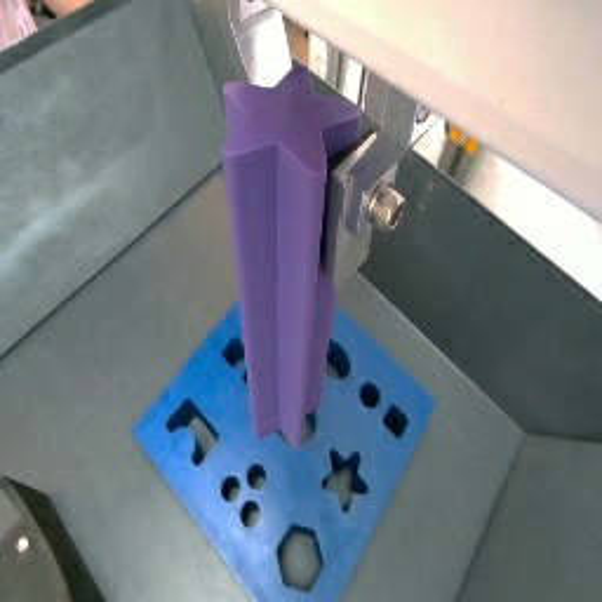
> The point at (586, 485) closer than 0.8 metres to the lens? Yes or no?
Yes
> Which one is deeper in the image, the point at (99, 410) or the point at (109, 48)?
The point at (109, 48)
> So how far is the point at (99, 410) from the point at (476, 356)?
Roughly 0.453 metres
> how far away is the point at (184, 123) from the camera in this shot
Roughly 0.553 metres
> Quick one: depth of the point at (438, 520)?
Roughly 0.394 metres
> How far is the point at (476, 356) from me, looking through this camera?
Roughly 0.442 metres
